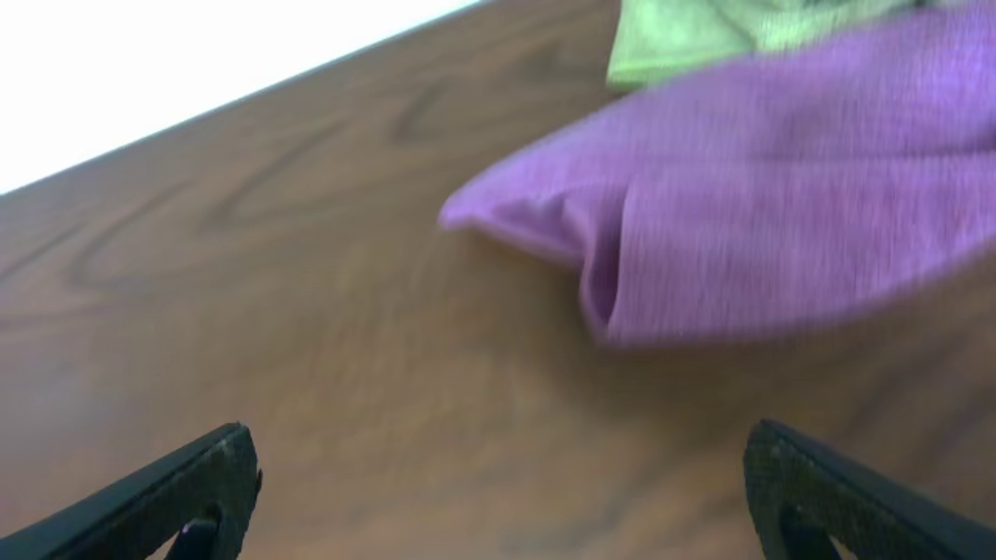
What's the left-right and up-down distance between where the gripper is pointing and the cloth @ column 769, row 193? Report lengths in inches.
4.2 inches to the right, 0.8 inches up.
fingertips to the cloth @ column 769, row 193, forward component along the gripper's axis only? Report lengths in inches.
4.7 inches.
